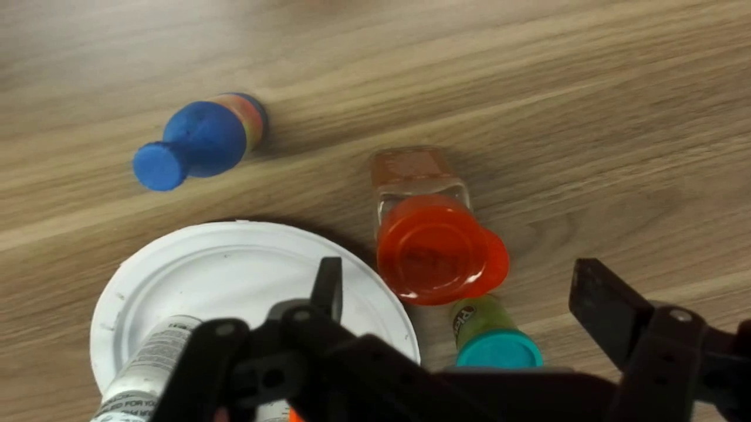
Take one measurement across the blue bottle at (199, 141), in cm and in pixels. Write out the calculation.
Actual size ≈ 3.3 cm
Edge pixels: (187, 104), (211, 176)
Apparent size = sqrt((211 - 187)^2 + (176 - 104)^2) = 76 px
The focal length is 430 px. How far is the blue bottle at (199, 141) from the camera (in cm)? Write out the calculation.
Depth = focal length * actual size / apparent size = 430 * 3.3 / 76 = 18.7 cm
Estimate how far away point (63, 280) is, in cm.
28.4
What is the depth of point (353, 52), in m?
0.239
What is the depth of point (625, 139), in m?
0.261
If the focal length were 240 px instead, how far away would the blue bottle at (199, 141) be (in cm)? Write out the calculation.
Depth = focal length * actual size / apparent size = 240 * 3.3 / 76 = 10.4 cm
